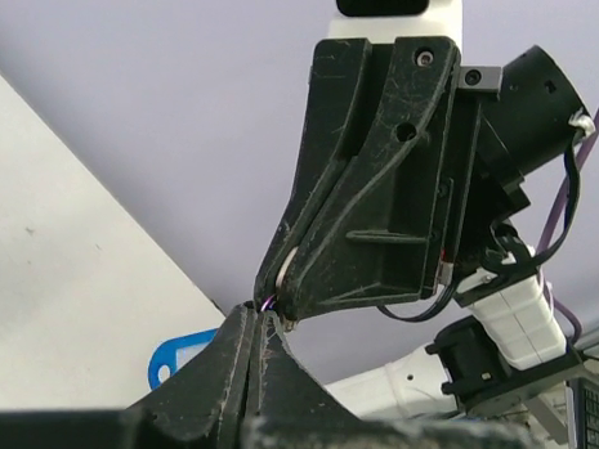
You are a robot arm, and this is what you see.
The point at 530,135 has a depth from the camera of 11.0 inches.
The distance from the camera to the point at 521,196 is 11.9 inches.
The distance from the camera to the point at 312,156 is 7.5 inches.
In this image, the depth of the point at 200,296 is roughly 32.9 inches.
